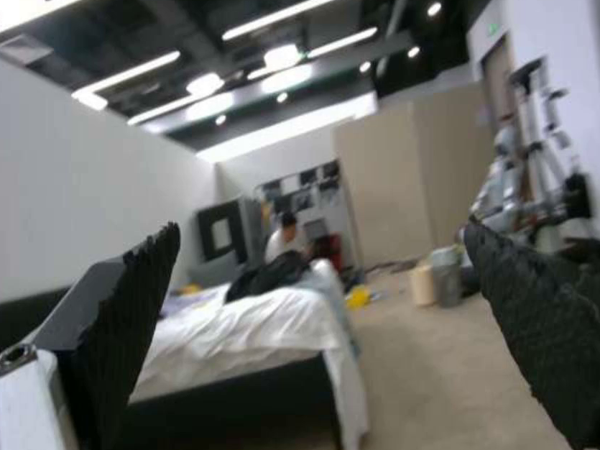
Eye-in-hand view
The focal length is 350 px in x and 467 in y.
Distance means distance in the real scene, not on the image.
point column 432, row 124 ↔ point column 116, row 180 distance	4.57 metres
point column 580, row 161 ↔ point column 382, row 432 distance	3.27 metres
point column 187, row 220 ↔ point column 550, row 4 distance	4.75 metres
